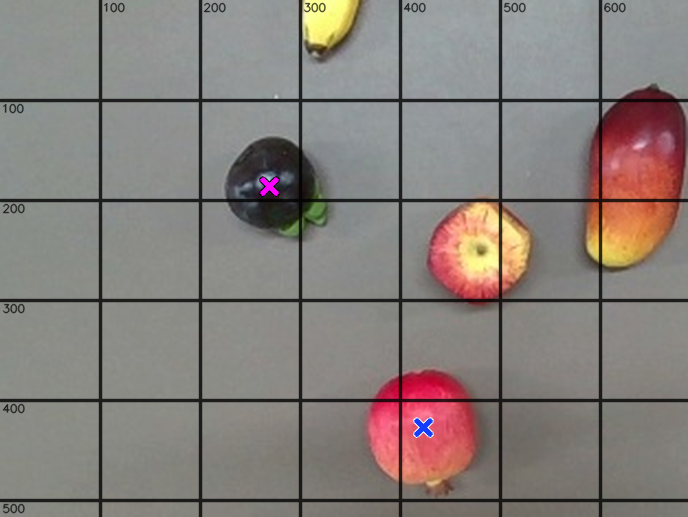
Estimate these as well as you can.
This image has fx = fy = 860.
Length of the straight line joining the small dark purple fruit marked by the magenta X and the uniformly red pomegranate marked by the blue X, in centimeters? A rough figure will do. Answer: 19 centimeters.
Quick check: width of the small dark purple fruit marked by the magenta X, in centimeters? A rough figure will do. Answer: 6 centimeters.
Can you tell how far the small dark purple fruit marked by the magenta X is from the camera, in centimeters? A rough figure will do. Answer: 56 centimeters.
